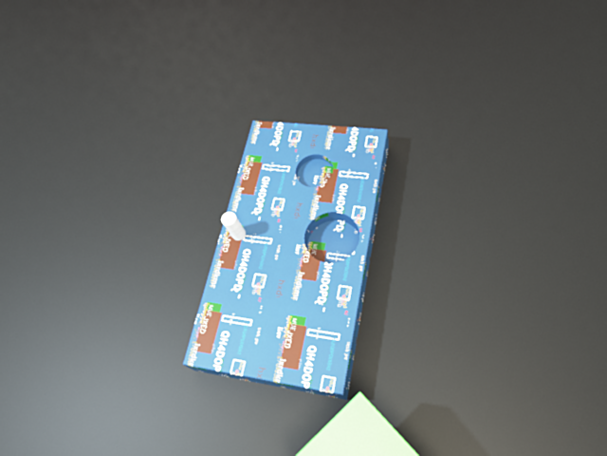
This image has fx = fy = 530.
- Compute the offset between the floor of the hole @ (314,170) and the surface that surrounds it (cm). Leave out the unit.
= 0.7
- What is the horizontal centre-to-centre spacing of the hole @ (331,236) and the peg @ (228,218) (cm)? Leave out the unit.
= 6.6
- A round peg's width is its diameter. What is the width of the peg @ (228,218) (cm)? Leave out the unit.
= 1.0
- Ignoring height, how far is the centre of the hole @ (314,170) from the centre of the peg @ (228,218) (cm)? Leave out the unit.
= 7.2
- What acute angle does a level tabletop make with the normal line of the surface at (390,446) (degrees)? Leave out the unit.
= 80
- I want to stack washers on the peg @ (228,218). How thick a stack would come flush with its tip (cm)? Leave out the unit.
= 2.5
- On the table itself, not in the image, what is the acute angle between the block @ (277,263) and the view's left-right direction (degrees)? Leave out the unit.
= 78
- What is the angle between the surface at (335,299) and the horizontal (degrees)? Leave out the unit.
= 0
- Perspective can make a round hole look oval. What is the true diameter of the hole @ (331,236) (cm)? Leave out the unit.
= 3.8
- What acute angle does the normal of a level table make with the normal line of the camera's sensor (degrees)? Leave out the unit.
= 27
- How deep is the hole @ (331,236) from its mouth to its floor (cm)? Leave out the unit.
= 1.4
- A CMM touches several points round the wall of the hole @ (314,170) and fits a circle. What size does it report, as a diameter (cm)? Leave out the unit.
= 2.8
